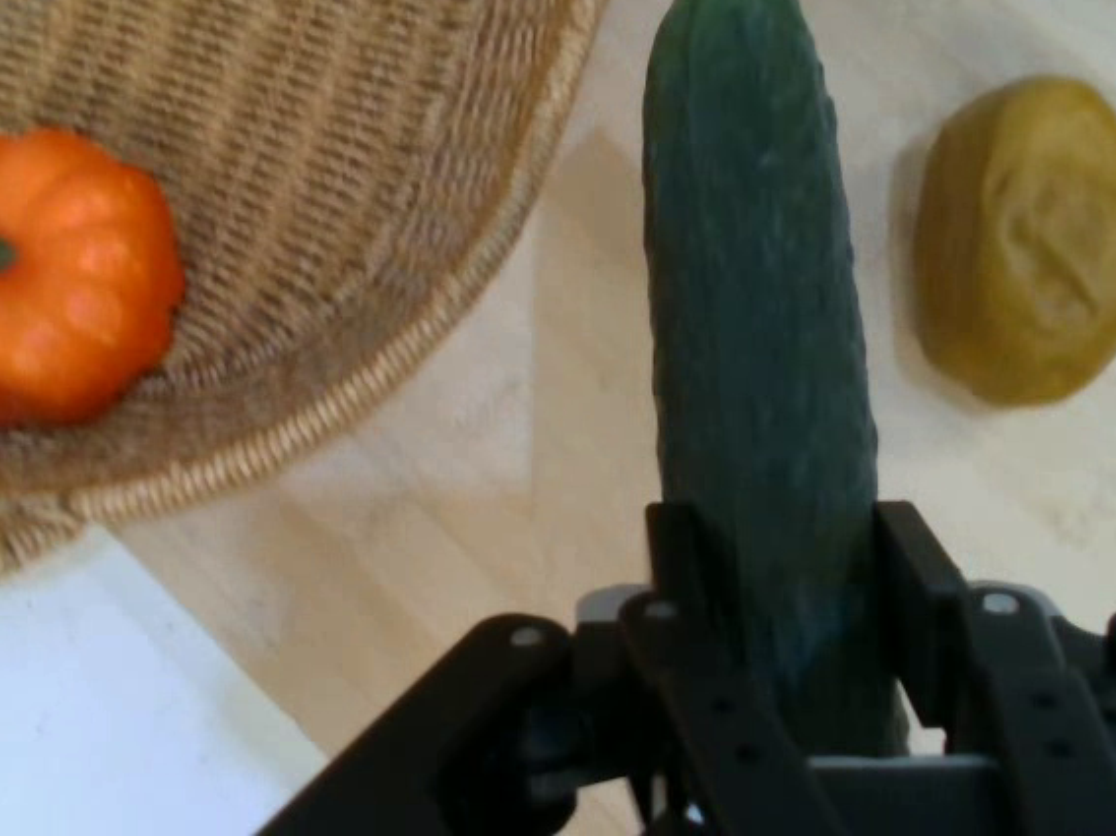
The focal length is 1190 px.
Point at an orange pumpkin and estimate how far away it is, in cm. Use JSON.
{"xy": [50, 276], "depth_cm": 31.2}
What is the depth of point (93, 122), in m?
0.375
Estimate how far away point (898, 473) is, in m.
0.344
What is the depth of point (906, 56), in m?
0.375
